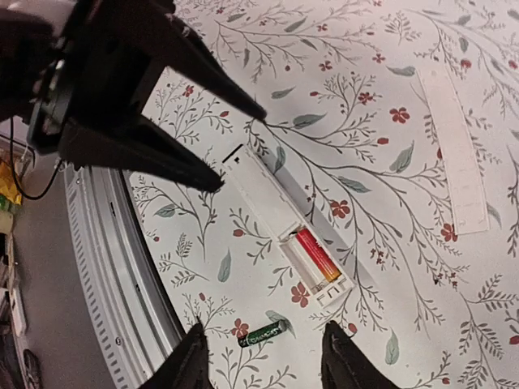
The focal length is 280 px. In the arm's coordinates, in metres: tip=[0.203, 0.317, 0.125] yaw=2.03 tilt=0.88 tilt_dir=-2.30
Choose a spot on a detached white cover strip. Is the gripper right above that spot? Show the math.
Detached white cover strip: at (462, 170)
Where the gripper would land: (322, 311)
Error right in the image ≈ 0.119 m
Error up in the image ≈ 0.089 m
Image right, in the arm's axes = (cos(yaw), sin(yaw)) = (cos(2.03), sin(2.03)) = (-0.443, 0.896)
Image up, in the arm's axes = (-sin(yaw), cos(yaw)) = (-0.896, -0.443)
Move = error right * image right + error up * image up = 0.119 * (-0.443, 0.896) + 0.089 * (-0.896, -0.443) = (-0.132, 0.067) m
Goal = tip + move = (0.203, 0.317) + (-0.132, 0.067) = (0.071, 0.384) m
Length of the move = sqrt((-0.132)^2 + 0.067^2) = 0.148 m
Lined up (within 0.02 m)? 0.148 >= 0.02, so no
